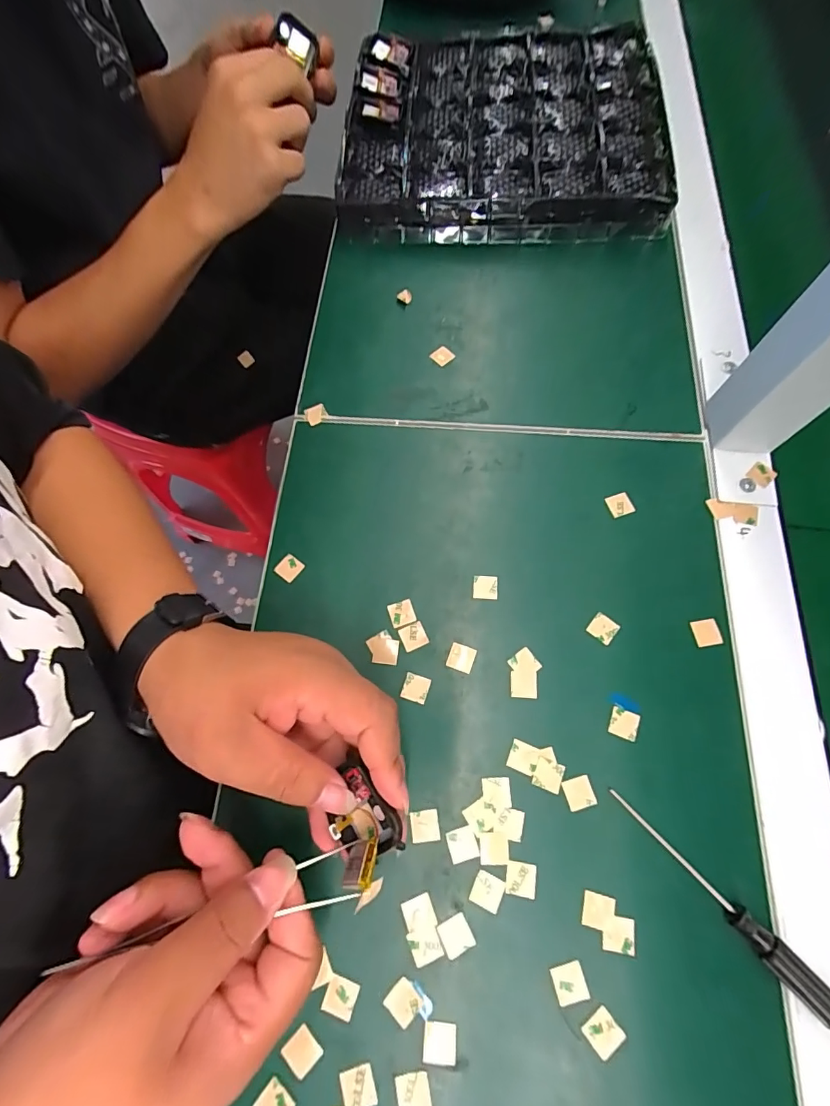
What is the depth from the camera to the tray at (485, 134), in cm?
42.8
